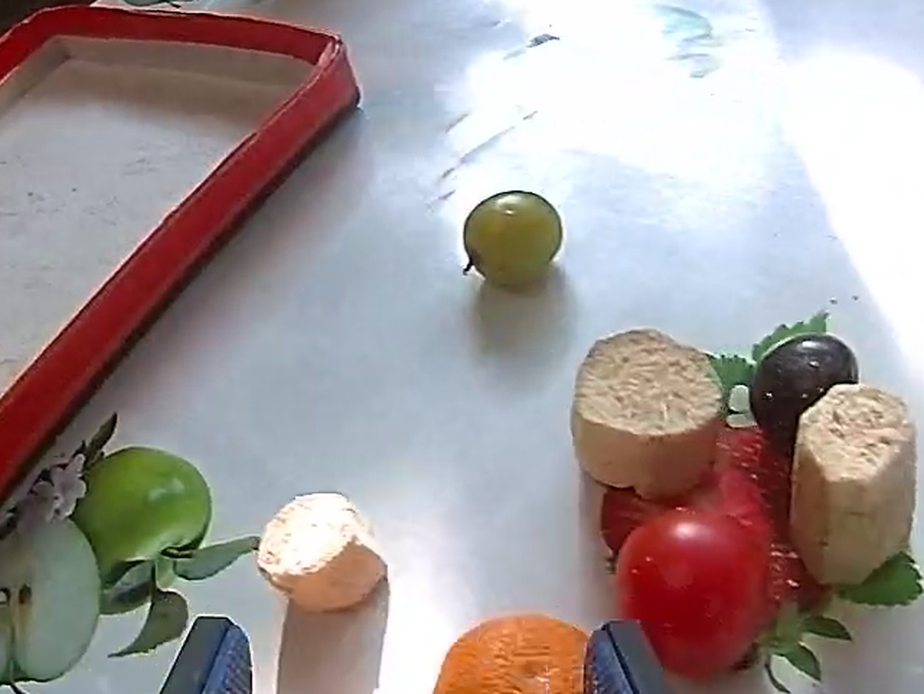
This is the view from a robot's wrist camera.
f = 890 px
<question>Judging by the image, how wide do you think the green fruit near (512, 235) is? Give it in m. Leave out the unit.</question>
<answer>0.027</answer>
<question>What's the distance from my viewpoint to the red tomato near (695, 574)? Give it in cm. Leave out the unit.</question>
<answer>15.6</answer>
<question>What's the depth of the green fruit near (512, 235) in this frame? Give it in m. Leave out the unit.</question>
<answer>0.235</answer>
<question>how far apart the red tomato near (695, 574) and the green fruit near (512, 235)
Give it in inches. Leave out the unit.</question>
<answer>4.5</answer>
